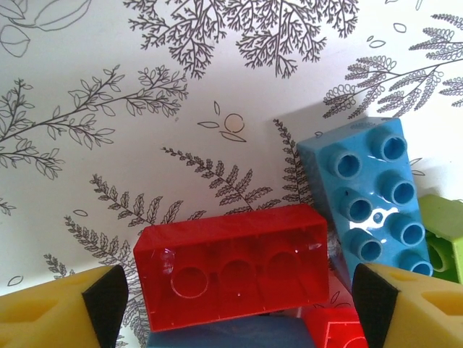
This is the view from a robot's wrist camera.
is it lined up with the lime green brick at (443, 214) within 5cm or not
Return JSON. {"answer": false}
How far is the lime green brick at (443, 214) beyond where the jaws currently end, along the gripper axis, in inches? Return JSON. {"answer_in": 0.8}
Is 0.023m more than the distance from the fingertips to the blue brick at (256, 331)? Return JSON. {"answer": false}
